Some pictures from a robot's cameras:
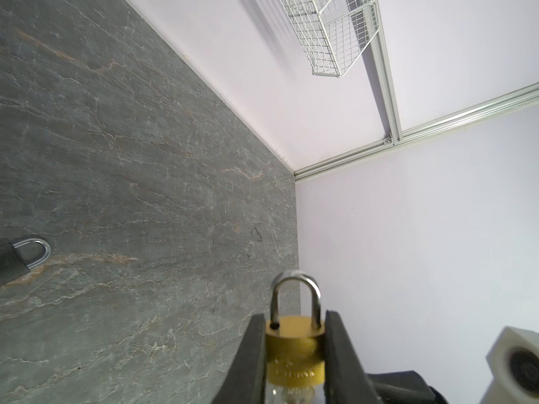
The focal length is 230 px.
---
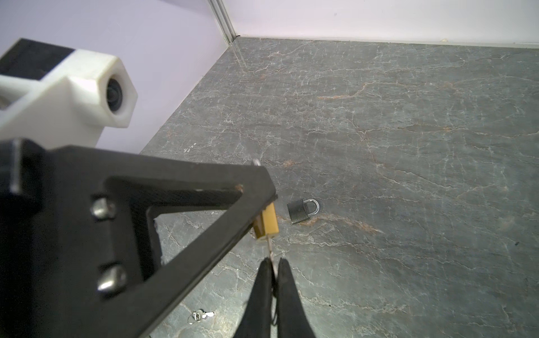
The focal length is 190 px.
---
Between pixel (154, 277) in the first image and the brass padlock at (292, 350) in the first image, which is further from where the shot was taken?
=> pixel (154, 277) in the first image
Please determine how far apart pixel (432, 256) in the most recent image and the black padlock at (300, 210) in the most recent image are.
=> 17.7 centimetres
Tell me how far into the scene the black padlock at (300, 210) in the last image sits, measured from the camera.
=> 30.8 centimetres
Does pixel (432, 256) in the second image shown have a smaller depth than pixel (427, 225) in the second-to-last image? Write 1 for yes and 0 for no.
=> 1
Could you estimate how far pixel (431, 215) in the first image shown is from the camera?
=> 63.0 centimetres
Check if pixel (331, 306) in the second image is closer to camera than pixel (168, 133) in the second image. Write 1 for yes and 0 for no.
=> 1
